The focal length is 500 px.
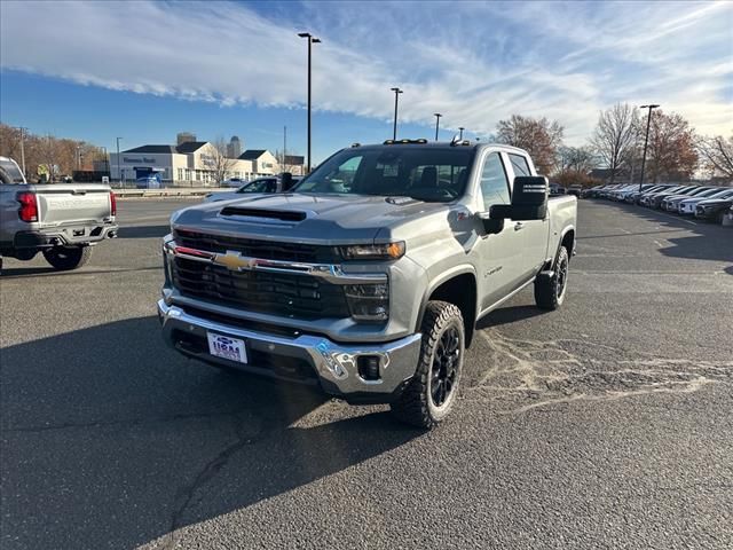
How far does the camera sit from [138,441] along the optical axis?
3172 millimetres

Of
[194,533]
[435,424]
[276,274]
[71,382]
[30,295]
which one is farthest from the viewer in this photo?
[30,295]

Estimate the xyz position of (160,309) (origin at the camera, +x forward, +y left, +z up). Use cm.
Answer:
(345, 141, -24)

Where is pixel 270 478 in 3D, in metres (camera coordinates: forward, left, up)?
(2.82, 0.54, -1.14)

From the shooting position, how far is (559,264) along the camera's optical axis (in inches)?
249

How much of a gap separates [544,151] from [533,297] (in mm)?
68997

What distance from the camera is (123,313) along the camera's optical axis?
5.97m

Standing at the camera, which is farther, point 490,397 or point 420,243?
point 490,397

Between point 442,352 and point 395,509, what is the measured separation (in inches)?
43.6

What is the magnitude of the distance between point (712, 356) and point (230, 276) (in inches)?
180

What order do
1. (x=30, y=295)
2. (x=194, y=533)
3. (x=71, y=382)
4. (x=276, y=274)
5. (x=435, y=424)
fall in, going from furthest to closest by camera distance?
(x=30, y=295)
(x=71, y=382)
(x=435, y=424)
(x=276, y=274)
(x=194, y=533)

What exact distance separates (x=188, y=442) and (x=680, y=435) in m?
3.22

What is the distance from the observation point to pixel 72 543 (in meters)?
2.30

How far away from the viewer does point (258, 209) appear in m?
3.12

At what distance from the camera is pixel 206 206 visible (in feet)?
11.4

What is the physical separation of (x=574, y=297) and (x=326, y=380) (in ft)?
18.5

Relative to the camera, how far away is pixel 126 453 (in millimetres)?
3039

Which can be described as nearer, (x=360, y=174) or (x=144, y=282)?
(x=360, y=174)

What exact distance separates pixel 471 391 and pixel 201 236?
2376 millimetres

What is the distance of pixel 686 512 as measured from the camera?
8.40 feet

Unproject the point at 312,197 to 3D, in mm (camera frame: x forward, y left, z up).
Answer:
(3799, 411, 584)

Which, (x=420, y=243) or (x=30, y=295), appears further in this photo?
(x=30, y=295)

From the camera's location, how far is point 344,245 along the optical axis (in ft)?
8.77
